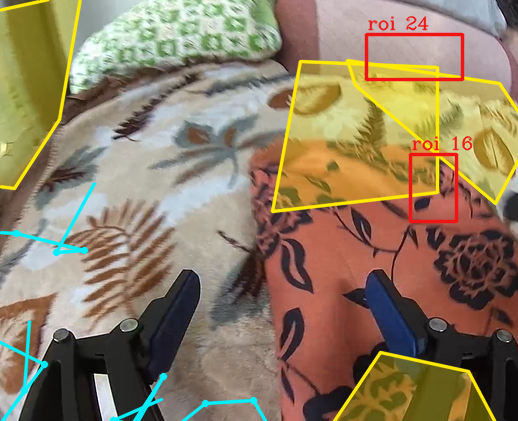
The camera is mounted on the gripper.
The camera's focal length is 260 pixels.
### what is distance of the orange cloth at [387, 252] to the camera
14.7 cm

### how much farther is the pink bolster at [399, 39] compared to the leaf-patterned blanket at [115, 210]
17.7 cm

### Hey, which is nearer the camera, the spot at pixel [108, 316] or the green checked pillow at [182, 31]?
the spot at pixel [108, 316]

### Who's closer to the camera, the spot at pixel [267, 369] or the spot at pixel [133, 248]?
the spot at pixel [267, 369]

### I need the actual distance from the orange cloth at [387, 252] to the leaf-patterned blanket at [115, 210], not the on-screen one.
26.2 cm

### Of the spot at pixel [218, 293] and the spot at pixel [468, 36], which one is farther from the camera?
the spot at pixel [468, 36]

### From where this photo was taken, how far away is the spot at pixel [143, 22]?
39.5 cm

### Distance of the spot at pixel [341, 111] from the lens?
36.8 cm

